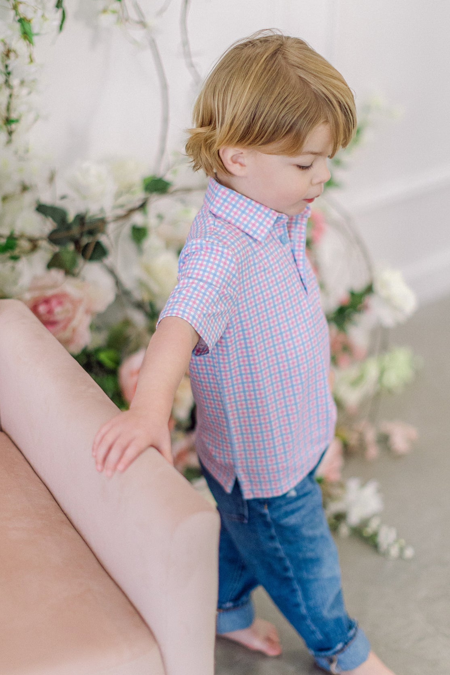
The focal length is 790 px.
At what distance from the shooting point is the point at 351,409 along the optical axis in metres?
2.03

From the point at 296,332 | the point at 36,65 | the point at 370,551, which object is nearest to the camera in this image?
the point at 296,332

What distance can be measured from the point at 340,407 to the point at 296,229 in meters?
0.95

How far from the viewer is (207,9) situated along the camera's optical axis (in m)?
1.69

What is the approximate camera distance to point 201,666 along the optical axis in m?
0.88

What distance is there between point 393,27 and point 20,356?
5.08ft

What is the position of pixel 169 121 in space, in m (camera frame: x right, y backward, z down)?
(-0.12, -1.74, -0.48)

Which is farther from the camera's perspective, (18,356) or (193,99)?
(193,99)

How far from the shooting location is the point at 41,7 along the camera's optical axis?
1373 mm

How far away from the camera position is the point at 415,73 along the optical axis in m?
2.29

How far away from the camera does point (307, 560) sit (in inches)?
48.1

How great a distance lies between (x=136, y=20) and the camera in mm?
1564

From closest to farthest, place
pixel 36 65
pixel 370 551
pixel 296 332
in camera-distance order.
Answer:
pixel 296 332 < pixel 36 65 < pixel 370 551

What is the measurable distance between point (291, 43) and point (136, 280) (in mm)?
801

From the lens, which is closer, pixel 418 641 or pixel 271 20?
pixel 418 641

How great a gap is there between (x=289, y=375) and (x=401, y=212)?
151 centimetres

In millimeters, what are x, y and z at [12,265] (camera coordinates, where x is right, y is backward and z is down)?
(-401, -1493, -137)

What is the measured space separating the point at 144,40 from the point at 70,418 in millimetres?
944

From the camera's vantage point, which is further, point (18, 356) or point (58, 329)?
point (58, 329)

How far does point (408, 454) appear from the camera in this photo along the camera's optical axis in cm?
198

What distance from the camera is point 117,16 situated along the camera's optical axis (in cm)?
149

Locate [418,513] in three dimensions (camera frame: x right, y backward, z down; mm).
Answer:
(432, -1776, 393)

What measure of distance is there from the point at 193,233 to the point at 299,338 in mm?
209
